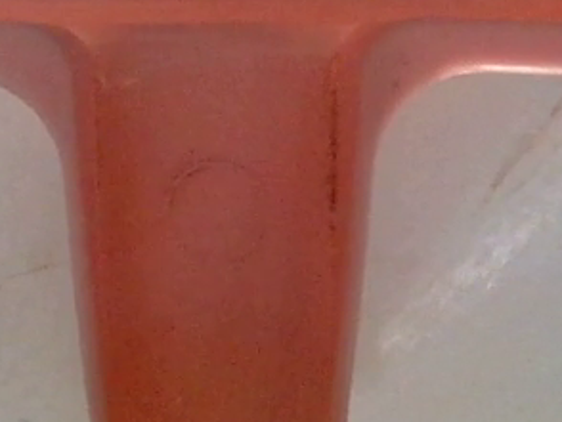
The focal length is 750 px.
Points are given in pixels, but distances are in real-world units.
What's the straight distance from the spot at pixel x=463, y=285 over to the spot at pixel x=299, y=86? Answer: about 5.2 cm
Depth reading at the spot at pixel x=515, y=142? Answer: about 10.2 cm
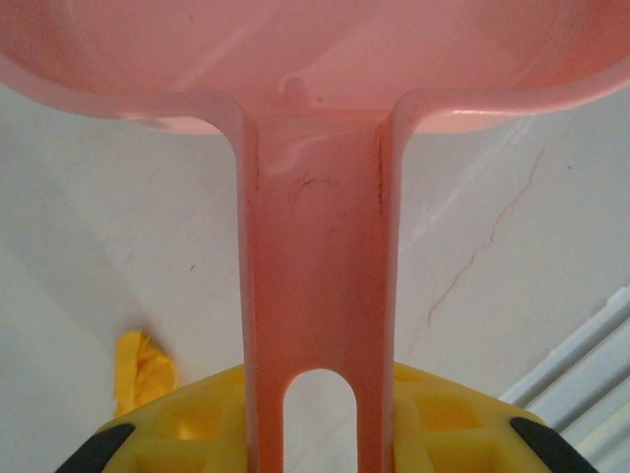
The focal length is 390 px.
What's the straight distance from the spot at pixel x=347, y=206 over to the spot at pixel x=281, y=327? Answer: about 2.6 cm
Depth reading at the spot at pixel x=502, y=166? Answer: about 17.2 cm
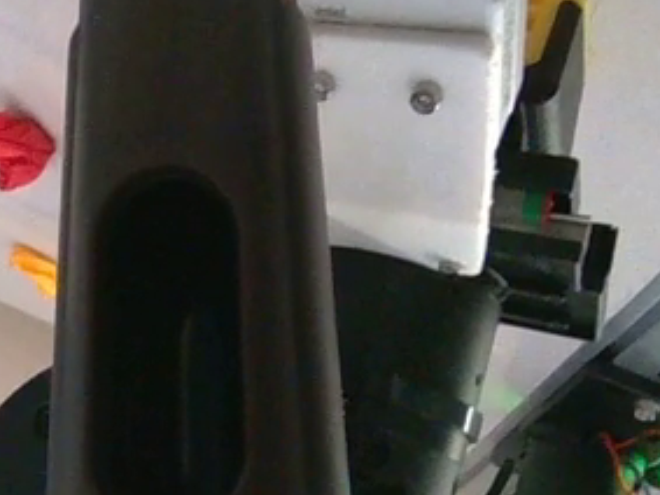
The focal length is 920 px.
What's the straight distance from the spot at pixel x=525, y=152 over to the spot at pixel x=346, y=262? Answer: about 4.7 cm
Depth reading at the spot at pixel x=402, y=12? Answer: about 16.2 cm
